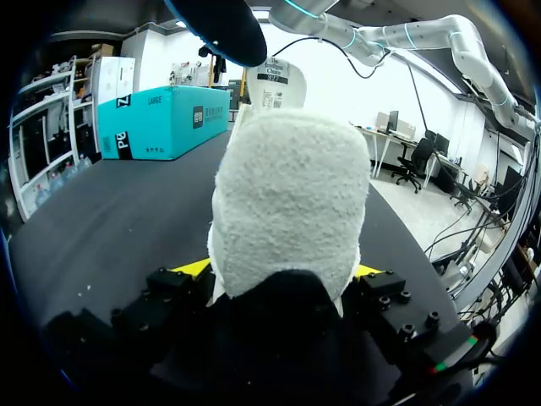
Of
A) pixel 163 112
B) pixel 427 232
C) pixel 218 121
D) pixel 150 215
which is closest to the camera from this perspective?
pixel 150 215

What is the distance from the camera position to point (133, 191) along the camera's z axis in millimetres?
205

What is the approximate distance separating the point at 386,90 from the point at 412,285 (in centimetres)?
371.7

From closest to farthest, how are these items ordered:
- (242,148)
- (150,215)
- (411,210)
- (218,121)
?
(242,148)
(150,215)
(218,121)
(411,210)

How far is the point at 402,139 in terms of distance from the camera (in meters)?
2.572

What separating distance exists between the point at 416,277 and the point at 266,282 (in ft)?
0.559

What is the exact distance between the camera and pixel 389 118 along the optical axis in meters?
2.619

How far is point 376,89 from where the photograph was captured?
2484mm

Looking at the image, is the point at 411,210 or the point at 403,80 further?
the point at 403,80

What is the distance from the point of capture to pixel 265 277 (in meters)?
0.062

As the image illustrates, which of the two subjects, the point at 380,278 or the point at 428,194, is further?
the point at 428,194

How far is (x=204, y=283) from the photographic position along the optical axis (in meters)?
0.083

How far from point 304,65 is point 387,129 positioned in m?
1.832

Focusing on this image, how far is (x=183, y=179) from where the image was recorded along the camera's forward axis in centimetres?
25.3

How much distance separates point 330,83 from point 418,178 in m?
2.577

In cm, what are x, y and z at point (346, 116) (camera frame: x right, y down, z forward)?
(125.7, -146.3, 282.4)

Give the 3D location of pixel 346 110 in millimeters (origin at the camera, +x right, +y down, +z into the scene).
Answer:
(1247, -1558, 2764)

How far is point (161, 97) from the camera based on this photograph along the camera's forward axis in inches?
9.78

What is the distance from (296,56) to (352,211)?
3.290 meters

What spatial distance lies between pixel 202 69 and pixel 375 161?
347.7 centimetres

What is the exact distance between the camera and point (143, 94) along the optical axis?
23.9 cm

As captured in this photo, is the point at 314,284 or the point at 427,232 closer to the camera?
the point at 314,284

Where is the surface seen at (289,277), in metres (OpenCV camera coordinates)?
(0.005, 0.029, 0.060)
